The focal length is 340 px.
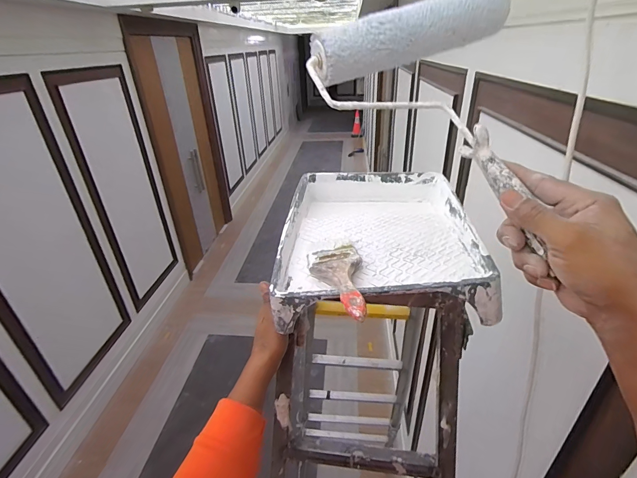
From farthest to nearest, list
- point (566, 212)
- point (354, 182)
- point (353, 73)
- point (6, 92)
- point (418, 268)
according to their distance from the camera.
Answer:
point (6, 92)
point (354, 182)
point (418, 268)
point (353, 73)
point (566, 212)

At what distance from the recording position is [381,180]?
706 mm

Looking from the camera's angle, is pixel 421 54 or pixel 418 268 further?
pixel 418 268

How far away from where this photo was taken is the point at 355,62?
0.358 m

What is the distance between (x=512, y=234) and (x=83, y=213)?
2822mm

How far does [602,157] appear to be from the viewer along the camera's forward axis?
53.8 cm

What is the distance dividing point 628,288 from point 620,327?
0.039 meters

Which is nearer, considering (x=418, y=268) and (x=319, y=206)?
(x=418, y=268)

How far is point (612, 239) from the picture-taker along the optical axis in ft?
0.769

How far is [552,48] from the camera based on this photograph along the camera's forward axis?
0.684 metres

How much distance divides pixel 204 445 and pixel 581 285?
0.458m

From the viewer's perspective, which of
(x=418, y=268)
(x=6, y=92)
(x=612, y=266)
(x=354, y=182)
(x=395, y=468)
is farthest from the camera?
(x=6, y=92)

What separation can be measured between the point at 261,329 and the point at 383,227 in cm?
26.4

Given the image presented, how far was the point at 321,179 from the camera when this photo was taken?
2.358ft

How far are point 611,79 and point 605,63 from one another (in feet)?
0.110

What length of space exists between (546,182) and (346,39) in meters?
0.234

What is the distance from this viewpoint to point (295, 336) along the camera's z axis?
21.63 inches

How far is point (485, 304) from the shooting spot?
410 millimetres

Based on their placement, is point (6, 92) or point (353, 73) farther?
point (6, 92)

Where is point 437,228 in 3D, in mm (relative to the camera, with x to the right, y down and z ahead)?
(197, -18, 558)

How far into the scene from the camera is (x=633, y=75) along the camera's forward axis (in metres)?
0.482

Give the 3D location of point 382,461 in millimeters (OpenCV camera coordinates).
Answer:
(111, 383, 582)

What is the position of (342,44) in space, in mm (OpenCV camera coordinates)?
(25, -199, 345)
